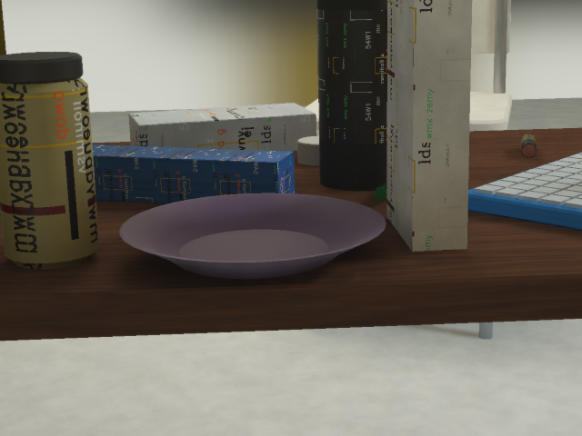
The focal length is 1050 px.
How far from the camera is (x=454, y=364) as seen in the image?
2052mm

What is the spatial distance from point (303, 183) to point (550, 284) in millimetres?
315

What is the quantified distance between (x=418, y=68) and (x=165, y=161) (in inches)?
10.08

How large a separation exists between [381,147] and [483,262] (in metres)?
0.220

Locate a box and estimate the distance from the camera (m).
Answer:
(187,173), 0.842 m

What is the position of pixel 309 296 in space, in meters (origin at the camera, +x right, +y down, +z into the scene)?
(0.012, 0.049, 0.646)

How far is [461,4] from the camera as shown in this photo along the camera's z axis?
667 millimetres

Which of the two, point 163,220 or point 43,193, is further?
point 163,220

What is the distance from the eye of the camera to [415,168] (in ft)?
2.267

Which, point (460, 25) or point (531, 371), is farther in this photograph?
point (531, 371)

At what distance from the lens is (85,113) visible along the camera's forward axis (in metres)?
0.680

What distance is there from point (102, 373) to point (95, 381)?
0.130 ft

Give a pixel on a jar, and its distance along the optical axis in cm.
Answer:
[46, 161], 66.4 cm

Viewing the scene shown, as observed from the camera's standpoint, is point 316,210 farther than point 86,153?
Yes

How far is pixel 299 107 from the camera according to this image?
1096 mm

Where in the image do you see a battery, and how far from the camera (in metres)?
(528,146), 0.998 metres

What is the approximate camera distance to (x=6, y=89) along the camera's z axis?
65.7 cm

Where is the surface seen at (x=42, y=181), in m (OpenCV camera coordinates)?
(-0.158, -0.023, 0.666)

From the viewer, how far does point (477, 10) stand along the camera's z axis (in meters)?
2.396

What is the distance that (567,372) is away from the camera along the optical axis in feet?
6.563

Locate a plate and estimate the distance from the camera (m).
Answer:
(253, 232), 0.748 m
